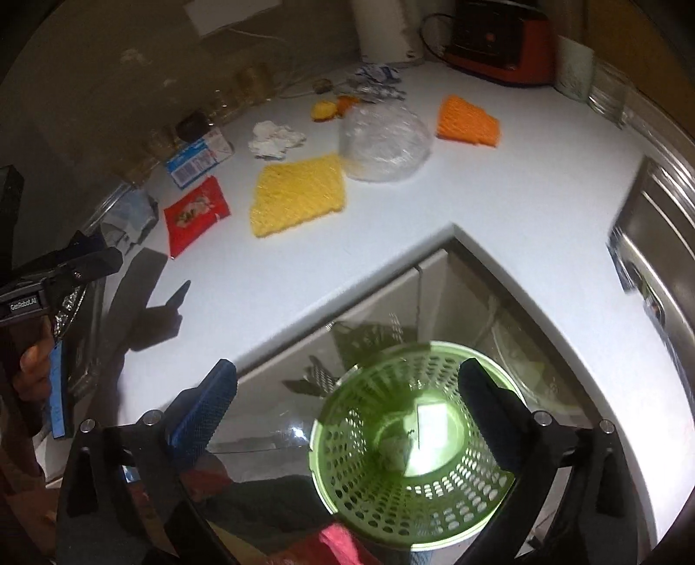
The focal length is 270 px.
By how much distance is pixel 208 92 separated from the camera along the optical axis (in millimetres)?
431

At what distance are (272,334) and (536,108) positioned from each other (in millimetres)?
490

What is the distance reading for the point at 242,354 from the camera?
7.21 inches

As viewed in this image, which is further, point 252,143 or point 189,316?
point 252,143

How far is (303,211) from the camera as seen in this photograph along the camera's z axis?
22.9cm

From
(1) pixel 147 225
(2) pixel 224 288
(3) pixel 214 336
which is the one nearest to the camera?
(3) pixel 214 336

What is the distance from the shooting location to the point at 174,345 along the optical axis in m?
0.200

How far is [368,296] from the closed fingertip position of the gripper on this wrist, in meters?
0.087

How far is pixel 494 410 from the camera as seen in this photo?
72 millimetres

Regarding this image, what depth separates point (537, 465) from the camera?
45 millimetres

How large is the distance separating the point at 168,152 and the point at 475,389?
64.0cm

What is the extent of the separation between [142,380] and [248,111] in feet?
1.834

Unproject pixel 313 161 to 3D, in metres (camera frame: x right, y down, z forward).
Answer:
(-0.036, -0.134, 0.264)

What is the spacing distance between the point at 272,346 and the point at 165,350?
0.366 ft

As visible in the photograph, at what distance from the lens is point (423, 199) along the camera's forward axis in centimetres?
21.9

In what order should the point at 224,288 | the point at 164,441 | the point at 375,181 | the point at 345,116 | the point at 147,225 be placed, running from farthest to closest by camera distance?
the point at 147,225 > the point at 345,116 > the point at 375,181 > the point at 224,288 > the point at 164,441

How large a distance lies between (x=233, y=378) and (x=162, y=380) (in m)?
0.146

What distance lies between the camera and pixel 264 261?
0.732 ft

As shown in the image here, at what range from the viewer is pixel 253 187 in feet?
0.950

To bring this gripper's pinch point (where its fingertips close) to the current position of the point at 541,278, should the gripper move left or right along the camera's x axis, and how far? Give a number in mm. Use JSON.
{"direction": "right", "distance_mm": 141}

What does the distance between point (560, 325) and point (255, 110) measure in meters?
0.624

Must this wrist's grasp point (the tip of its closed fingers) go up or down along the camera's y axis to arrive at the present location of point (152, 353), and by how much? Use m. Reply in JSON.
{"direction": "down", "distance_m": 0.028}

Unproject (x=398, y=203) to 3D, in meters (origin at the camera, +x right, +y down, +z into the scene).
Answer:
(0.045, -0.071, 0.223)

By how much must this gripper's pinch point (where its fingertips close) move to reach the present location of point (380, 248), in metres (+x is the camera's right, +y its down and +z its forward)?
(0.025, -0.065, 0.073)

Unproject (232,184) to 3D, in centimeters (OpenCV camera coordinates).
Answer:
(-14.9, -13.2, 30.9)

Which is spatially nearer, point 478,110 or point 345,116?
point 478,110

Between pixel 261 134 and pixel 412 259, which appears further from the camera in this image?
pixel 261 134
